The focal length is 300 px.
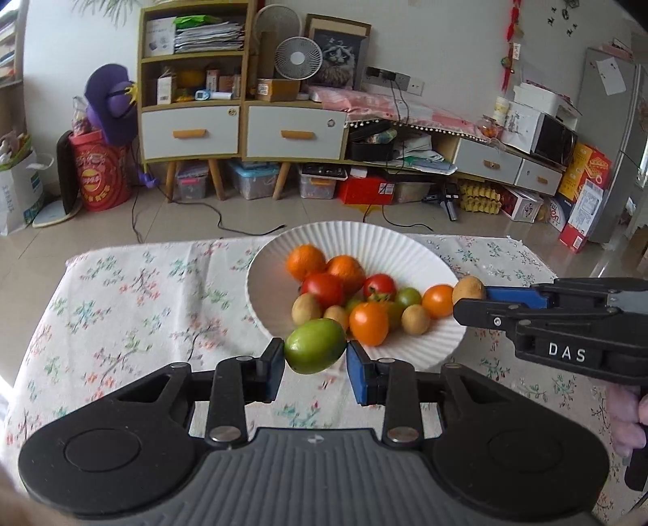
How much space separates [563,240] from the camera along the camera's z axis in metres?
1.435

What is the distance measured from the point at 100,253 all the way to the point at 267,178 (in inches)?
35.80

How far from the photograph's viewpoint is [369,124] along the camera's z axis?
3.420 feet

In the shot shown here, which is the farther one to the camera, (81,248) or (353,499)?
(81,248)

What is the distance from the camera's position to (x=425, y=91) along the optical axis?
4.042 feet

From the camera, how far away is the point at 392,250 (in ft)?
1.122

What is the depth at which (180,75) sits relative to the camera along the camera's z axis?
0.868m

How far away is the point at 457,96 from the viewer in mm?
1249

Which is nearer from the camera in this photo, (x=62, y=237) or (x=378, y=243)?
(x=378, y=243)

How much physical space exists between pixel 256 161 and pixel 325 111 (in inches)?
12.48

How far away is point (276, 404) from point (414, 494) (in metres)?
0.194

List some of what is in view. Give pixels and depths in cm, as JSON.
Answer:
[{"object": "brown fruit", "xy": [467, 288], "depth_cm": 18.9}, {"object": "tablecloth", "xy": [141, 304], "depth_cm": 27.8}, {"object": "white ribbed bowl", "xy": [405, 242], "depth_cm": 34.1}, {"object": "green fruit", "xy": [314, 345], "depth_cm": 14.2}]

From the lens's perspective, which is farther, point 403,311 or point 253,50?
point 253,50

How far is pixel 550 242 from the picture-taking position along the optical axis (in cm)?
139.2

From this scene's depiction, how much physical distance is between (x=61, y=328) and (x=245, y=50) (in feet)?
3.222

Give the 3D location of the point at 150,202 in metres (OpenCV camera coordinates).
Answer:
(-0.680, -0.310, 1.092)

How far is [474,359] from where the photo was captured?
0.271 metres

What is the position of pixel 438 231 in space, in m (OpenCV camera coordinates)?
(0.520, -0.191, 1.187)
